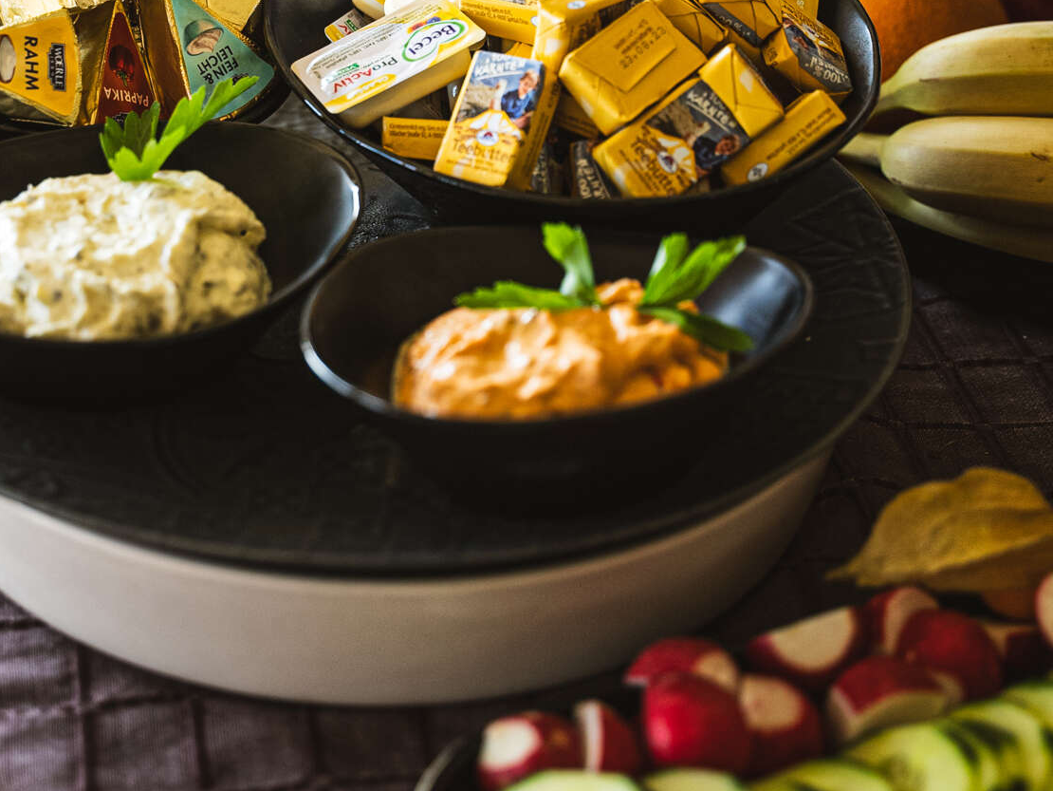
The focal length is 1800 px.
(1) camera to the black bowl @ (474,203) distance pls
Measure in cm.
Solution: 49.2 cm
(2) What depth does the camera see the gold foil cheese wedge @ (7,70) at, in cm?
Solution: 52.3 cm
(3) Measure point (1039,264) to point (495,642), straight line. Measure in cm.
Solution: 23.7 cm
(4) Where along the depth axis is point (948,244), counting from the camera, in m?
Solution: 0.573 m
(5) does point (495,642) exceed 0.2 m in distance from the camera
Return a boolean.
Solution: true
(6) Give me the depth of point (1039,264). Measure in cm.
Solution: 55.4 cm
